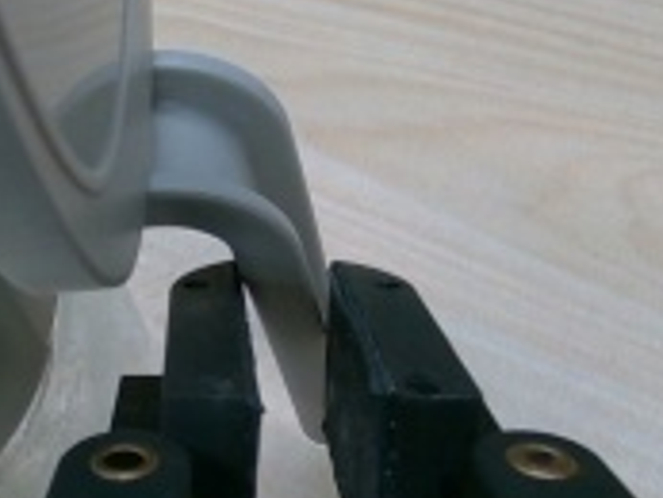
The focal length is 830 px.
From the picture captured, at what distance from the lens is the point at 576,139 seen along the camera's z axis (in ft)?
0.679

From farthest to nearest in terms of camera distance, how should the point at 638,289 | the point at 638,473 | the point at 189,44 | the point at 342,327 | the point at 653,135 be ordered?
the point at 189,44, the point at 653,135, the point at 638,289, the point at 638,473, the point at 342,327

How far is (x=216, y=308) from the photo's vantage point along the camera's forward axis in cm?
9.3

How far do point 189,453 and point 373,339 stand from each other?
0.078 ft

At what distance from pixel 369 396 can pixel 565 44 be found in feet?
0.561

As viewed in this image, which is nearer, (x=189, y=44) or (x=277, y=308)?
(x=277, y=308)

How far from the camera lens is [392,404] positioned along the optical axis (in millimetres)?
76

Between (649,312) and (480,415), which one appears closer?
(480,415)

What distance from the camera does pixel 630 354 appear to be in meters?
0.173

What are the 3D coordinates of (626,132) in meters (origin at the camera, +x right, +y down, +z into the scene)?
(0.068, -0.027, 0.207)

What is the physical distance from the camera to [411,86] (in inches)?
8.74

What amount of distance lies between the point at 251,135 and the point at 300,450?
85mm

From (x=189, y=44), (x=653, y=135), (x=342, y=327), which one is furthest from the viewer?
(x=189, y=44)

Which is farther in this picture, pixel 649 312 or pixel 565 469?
pixel 649 312

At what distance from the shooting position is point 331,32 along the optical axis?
0.236 m

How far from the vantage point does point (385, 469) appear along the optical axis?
7.7 centimetres

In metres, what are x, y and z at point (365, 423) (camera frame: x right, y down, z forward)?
(0.003, 0.017, 0.082)

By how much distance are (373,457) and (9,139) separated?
45 millimetres

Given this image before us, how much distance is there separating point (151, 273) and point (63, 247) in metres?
0.129

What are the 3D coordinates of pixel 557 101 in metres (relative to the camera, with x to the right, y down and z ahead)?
(0.054, -0.036, 0.215)

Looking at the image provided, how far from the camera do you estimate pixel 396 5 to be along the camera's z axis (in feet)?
0.791

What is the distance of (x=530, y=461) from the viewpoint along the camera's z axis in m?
0.074

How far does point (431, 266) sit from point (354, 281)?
0.085 metres
